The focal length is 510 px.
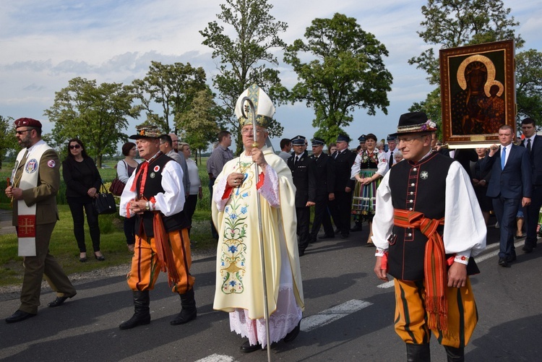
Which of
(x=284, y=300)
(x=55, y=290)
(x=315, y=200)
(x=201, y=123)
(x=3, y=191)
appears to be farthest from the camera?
(x=201, y=123)

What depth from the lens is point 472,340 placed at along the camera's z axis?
462 cm

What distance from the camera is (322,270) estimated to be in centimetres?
751

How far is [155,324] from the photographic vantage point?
5258mm

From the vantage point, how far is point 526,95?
48219mm

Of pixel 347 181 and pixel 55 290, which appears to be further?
pixel 347 181

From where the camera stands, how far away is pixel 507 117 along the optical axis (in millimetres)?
9977

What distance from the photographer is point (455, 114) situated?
10.5 meters

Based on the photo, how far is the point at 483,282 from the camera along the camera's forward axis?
21.5ft

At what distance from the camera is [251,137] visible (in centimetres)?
450

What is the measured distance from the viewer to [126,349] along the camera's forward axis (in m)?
4.60

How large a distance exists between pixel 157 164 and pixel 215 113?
45.1 metres

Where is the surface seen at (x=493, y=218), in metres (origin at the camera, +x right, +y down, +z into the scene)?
(5.65, 0.95, 12.97)

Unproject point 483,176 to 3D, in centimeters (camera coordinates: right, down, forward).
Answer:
(447, -9, 1079)

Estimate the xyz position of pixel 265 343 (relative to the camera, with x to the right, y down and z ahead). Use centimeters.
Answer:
(-5, 140, 442)

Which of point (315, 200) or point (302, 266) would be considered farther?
point (315, 200)

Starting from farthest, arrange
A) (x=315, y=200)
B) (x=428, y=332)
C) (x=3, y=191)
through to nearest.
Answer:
(x=3, y=191) → (x=315, y=200) → (x=428, y=332)

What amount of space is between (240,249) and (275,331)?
772 millimetres

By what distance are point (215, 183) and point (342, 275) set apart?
3.05m

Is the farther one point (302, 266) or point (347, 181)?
point (347, 181)

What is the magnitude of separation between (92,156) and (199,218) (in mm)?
52526

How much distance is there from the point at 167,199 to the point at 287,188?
1.24 m

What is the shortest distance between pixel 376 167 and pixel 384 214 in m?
6.21
